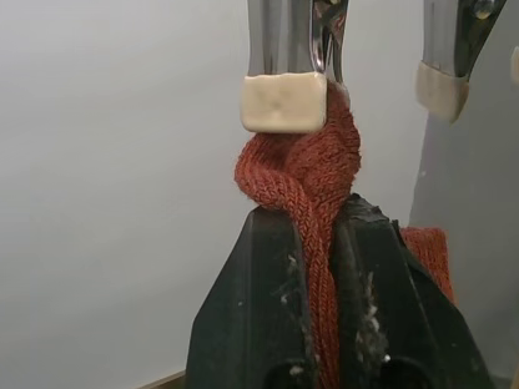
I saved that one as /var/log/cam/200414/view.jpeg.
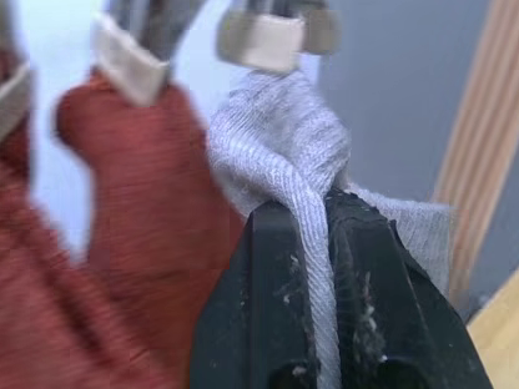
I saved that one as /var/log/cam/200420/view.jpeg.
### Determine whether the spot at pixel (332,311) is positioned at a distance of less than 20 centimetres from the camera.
yes

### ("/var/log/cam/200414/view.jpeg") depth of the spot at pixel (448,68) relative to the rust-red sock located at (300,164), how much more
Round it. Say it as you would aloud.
eight centimetres

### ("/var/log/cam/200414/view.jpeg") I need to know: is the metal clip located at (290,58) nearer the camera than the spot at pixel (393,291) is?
no

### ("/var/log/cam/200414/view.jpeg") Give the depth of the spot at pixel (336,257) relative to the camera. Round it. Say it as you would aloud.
eight centimetres

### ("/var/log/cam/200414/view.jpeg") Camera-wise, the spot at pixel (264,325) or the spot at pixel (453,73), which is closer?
the spot at pixel (264,325)

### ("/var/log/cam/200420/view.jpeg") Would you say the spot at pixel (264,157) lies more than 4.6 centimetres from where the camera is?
yes

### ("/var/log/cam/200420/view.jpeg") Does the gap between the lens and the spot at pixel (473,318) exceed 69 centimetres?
no

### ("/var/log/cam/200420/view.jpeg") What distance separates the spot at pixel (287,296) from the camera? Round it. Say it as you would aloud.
six centimetres

